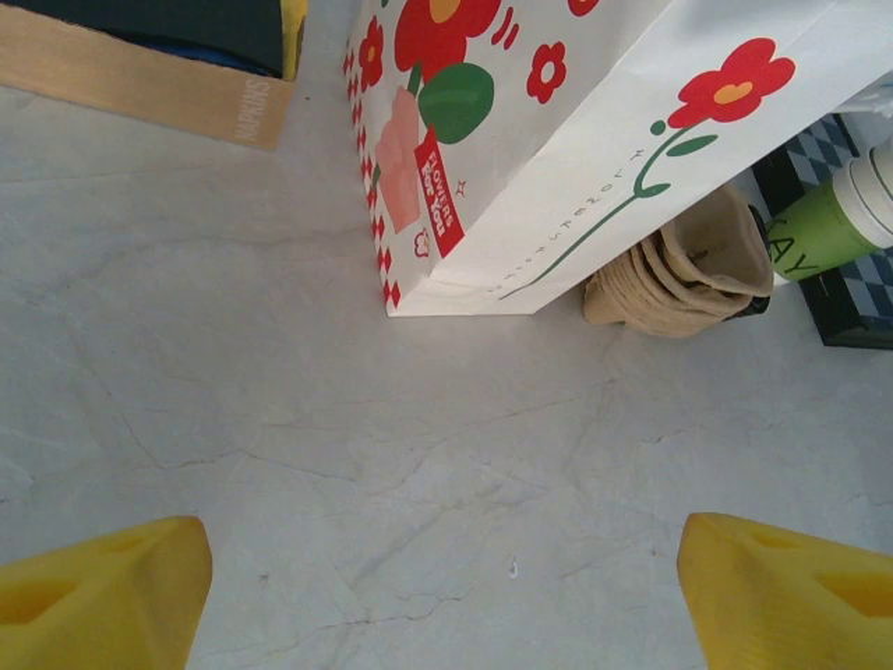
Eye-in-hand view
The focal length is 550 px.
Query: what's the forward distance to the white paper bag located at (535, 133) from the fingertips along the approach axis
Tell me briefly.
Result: I'd say 15.4 centimeters.
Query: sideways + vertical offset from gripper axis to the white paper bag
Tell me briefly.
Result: 3.7 centimeters right and 5.1 centimeters up.
